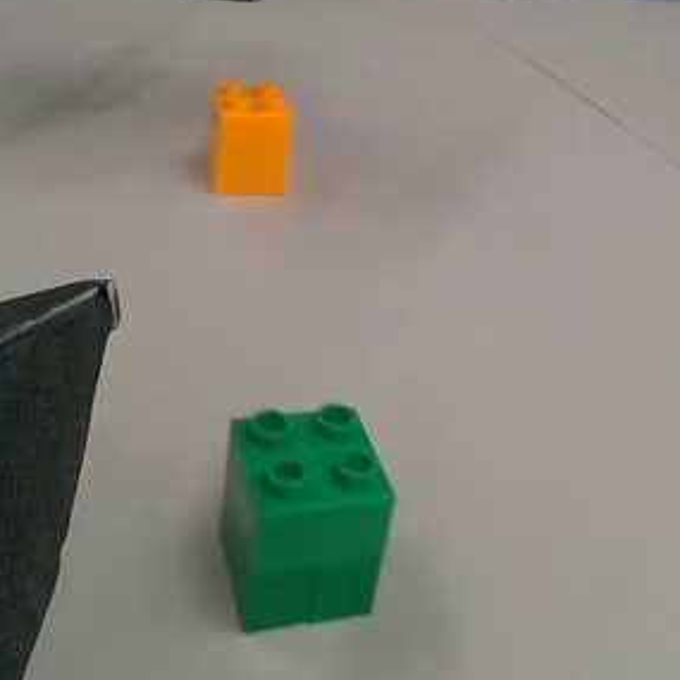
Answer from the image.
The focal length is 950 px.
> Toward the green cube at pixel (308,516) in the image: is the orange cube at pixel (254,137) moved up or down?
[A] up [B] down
B
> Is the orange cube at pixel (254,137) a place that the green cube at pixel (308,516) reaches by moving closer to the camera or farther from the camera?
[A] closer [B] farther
B
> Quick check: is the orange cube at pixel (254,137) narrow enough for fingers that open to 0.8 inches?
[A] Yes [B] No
B
